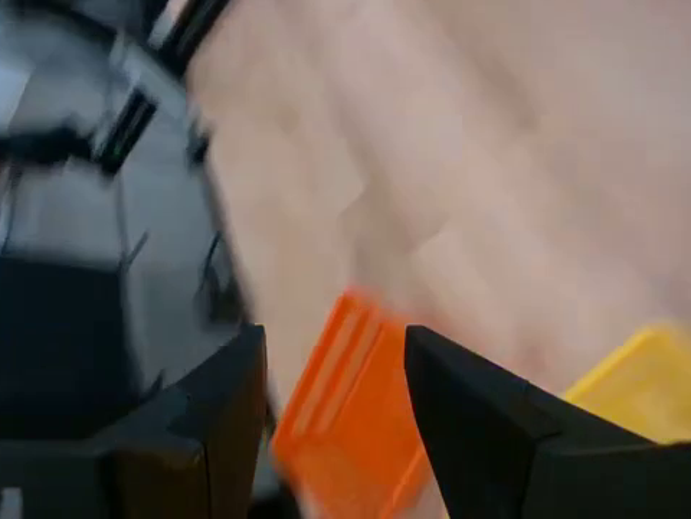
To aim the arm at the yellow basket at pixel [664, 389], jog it 19 cm to the right and 10 cm down.
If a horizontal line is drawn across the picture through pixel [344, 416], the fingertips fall above it.
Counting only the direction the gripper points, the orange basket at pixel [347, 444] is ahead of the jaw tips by 22 cm.
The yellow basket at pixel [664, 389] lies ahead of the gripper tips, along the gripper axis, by 12 cm.
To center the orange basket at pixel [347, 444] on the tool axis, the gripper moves 3 cm to the right and 23 cm down.
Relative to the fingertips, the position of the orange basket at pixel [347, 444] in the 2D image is lower.
